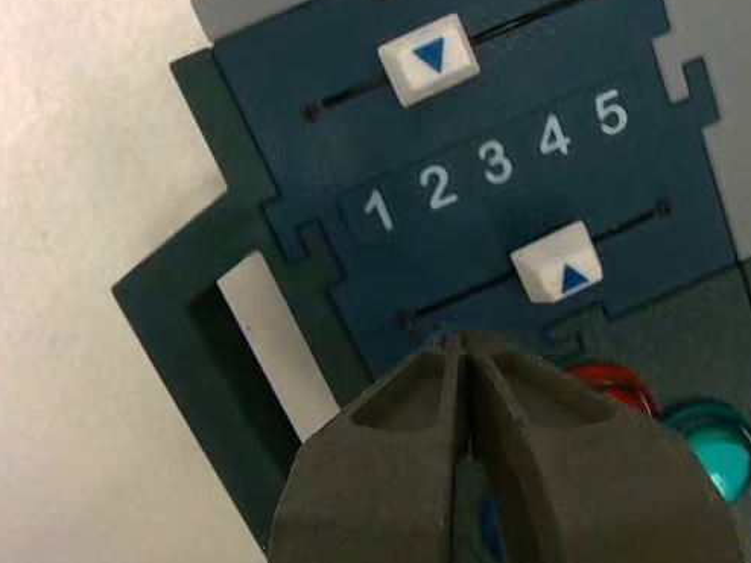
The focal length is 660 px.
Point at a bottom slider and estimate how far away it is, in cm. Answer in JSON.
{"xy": [555, 270], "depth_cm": 15.2}
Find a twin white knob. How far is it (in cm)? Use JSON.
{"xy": [427, 60], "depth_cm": 13.6}
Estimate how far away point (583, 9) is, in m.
0.15
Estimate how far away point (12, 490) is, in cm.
26.2
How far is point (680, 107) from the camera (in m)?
0.16
